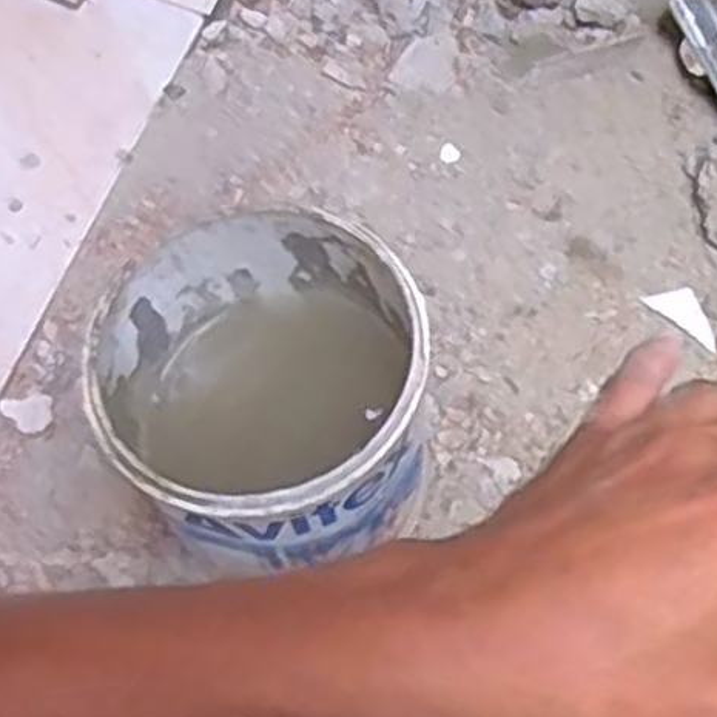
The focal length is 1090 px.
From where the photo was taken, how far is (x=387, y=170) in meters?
0.821

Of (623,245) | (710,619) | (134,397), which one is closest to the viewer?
(710,619)

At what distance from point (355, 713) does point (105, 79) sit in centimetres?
66.6

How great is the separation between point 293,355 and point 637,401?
47.4 centimetres

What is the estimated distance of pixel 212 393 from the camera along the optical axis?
76.0 centimetres

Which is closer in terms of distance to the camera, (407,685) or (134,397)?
(407,685)

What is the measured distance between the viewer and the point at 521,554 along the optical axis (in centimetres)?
27.1

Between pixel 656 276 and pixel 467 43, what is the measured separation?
0.251 meters

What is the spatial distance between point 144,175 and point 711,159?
0.417 meters

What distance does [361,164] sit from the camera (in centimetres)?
82.4

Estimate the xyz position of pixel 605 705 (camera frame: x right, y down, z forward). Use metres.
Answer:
(0.057, 0.080, 0.256)

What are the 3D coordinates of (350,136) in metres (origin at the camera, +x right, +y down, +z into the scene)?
(-0.006, -0.172, 0.832)

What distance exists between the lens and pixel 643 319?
0.762 metres

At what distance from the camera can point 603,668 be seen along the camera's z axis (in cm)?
25.6

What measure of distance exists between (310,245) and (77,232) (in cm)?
23.7

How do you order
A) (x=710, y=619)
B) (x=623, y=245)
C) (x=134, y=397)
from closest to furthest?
(x=710, y=619), (x=134, y=397), (x=623, y=245)

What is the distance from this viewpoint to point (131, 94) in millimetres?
828

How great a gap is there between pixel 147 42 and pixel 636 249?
0.410m

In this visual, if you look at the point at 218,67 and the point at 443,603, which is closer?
the point at 443,603

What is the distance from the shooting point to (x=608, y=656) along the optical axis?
25.7 cm

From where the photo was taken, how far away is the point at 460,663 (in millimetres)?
262

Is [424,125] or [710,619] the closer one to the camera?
[710,619]

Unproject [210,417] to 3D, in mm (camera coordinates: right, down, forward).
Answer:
(-103, 40, 768)
